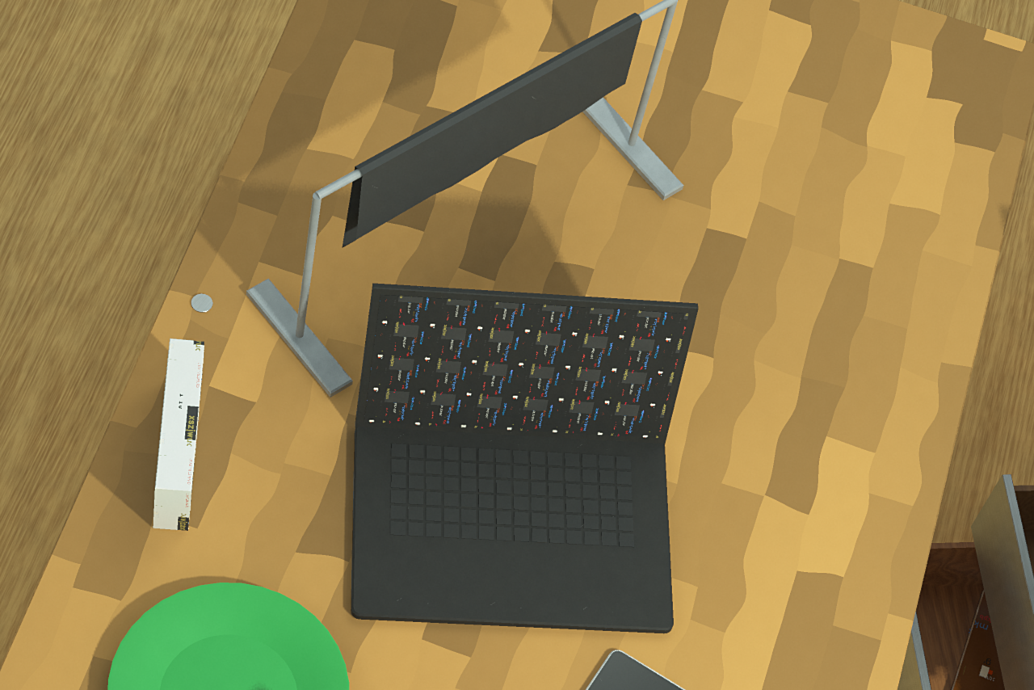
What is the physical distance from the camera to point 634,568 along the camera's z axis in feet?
9.39

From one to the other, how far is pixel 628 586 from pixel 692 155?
23.23 inches

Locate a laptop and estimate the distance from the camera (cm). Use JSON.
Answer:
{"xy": [515, 459], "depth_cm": 291.2}

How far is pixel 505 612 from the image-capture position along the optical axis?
2.81m

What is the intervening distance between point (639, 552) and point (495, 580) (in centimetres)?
16.2

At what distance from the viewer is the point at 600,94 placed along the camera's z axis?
2973 millimetres

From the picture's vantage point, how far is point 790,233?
123.52 inches

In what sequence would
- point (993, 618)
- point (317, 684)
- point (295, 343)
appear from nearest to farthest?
point (317, 684), point (295, 343), point (993, 618)

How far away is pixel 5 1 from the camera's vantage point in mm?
3938

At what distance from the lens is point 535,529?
2870 mm

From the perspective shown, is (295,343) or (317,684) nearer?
(317,684)

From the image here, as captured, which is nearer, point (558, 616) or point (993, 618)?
point (558, 616)

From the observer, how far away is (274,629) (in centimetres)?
277.0

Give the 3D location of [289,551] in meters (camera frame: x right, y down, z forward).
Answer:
(-0.241, 0.219, 2.831)

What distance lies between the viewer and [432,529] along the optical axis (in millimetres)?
2853

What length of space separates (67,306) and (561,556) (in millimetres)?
1093

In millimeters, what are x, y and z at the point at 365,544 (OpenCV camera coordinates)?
(-161, 211, 2834)

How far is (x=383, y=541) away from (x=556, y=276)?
40.8 centimetres
